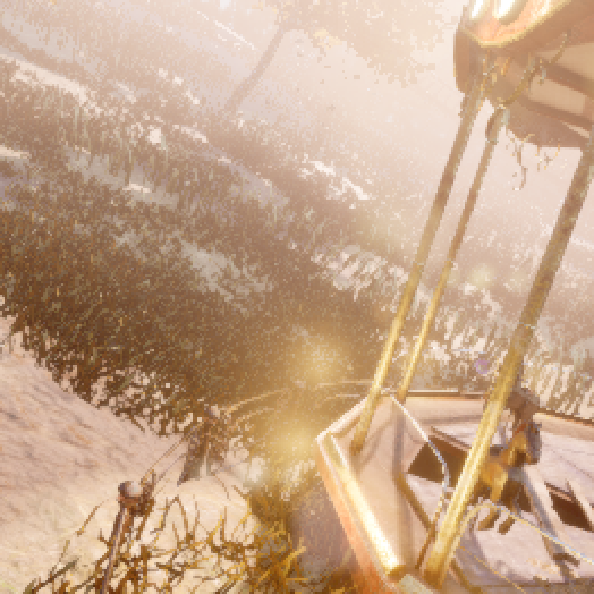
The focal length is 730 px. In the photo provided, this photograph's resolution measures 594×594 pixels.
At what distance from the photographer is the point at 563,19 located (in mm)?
3988

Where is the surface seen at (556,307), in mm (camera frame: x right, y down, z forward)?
(10330, 445, 27729)

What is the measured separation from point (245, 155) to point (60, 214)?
18.6 m

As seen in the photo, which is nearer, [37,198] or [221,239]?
[37,198]

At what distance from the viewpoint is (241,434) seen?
8.77 meters

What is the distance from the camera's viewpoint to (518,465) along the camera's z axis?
15.9ft

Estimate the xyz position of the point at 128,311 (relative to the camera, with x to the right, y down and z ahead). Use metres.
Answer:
(-2.15, 0.24, 9.87)

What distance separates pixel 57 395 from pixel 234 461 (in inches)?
86.6

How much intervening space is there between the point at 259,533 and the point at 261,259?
11.8 meters

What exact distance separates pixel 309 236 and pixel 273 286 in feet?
17.8

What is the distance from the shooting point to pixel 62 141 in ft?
67.3

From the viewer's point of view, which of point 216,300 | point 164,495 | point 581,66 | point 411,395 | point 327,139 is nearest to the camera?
point 581,66

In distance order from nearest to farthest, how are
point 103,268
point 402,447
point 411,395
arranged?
point 402,447 < point 411,395 < point 103,268

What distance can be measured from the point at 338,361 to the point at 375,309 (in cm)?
387

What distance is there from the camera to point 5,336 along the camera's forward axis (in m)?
7.80

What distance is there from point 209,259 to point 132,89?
2153 cm

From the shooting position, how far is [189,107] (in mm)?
34799

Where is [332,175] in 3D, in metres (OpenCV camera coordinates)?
(1.90, -5.75, 35.95)

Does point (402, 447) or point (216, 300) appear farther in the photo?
point (216, 300)

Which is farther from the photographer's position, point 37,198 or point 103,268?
point 37,198

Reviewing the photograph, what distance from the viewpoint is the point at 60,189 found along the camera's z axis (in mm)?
16371

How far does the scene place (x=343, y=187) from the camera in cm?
3745

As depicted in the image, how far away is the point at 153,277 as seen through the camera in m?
12.5
